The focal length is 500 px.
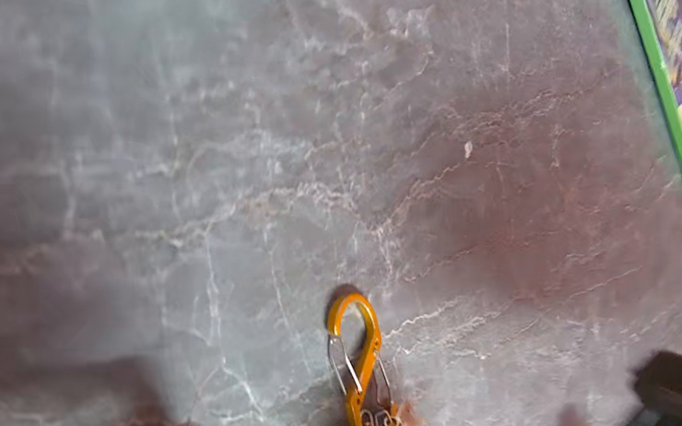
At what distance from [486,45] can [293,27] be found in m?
0.117

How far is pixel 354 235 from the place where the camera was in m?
0.192

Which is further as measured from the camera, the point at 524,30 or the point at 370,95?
the point at 524,30

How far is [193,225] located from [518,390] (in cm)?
19.3

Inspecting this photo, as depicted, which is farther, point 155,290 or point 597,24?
point 597,24

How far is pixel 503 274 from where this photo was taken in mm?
256

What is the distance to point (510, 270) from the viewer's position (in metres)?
0.260

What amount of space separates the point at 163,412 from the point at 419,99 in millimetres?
156

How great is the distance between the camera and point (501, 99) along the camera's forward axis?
266 millimetres

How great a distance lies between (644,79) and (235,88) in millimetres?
335

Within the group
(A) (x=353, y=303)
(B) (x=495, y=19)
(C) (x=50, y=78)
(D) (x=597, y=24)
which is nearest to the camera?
(C) (x=50, y=78)

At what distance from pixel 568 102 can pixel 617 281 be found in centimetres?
11.7

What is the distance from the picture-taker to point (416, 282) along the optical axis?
212mm

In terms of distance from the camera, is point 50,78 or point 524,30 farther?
point 524,30

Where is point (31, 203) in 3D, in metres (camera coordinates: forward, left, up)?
(0.120, 0.078, 0.002)

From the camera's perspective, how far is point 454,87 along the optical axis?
0.240 m

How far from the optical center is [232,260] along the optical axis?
0.510 ft

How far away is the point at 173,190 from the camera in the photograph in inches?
5.72

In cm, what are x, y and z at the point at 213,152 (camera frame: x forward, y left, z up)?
(15.5, 4.0, 1.7)

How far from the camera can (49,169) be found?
4.86 inches

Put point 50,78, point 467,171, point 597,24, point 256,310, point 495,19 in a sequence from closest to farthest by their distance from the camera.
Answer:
point 50,78
point 256,310
point 467,171
point 495,19
point 597,24

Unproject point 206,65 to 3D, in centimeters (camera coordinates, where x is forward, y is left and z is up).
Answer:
(15.7, 4.2, 4.1)

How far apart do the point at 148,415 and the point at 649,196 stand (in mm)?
375
